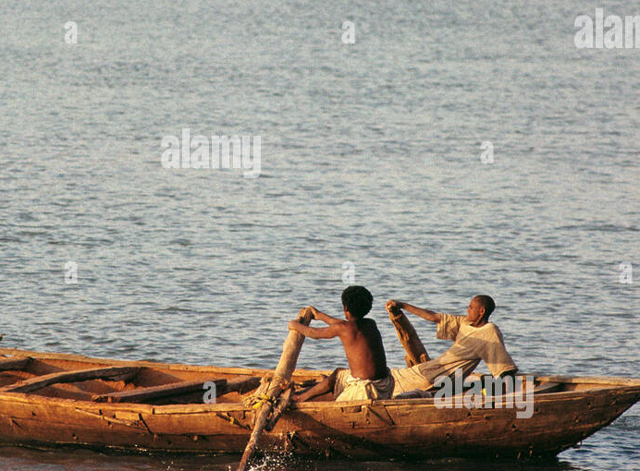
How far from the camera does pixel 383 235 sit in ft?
87.2

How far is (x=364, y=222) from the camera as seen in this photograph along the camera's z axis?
27.3 meters

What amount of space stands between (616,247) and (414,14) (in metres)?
23.9

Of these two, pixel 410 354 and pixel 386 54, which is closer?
pixel 410 354

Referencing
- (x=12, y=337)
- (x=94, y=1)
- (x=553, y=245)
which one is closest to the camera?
(x=12, y=337)

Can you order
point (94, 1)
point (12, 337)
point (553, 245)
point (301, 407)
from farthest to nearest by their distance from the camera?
point (94, 1), point (553, 245), point (12, 337), point (301, 407)

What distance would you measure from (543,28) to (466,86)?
32.7 ft

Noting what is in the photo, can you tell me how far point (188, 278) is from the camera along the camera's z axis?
23.9 metres

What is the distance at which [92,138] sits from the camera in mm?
33098

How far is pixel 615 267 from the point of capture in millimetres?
25324

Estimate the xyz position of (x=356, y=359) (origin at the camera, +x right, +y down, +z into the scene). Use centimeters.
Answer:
(35, 121, 1687)

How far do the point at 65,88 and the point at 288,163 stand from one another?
872 centimetres

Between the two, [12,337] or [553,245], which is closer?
[12,337]

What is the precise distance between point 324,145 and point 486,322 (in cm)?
1598

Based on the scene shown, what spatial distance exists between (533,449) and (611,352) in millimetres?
4699

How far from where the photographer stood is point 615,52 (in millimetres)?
45958

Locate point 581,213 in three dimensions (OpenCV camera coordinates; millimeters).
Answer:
(4262, -359, 28420)

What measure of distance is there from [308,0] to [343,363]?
3161 cm

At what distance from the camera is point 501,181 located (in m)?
30.5

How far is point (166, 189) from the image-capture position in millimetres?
29367

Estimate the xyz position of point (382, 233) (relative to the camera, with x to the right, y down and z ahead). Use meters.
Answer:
(0.96, -0.04, 26.75)

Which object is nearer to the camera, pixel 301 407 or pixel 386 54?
pixel 301 407

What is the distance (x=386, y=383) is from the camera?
16909mm
